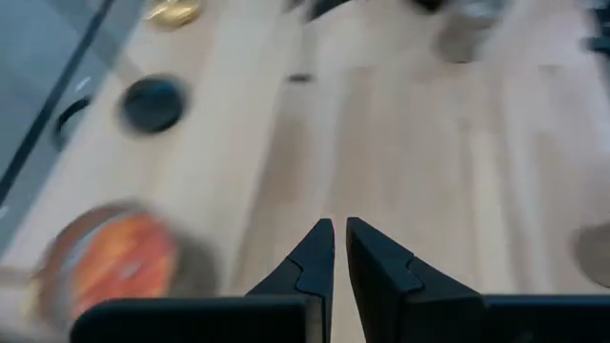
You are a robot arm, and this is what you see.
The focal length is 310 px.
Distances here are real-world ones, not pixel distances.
The direct distance between the spot at pixel (205, 162) and the spot at pixel (233, 30) works out to 6.9in.
The camera depth at the spot at pixel (233, 30) is 14.2in.
Going straight from the spot at pixel (245, 132) to the spot at pixel (141, 250) covers 6.2in.
distance from the spot at pixel (75, 146) to the spot at pixel (185, 13) is roughly 7.6in
The camera sees the spot at pixel (185, 13) at a depth of 14.3in.
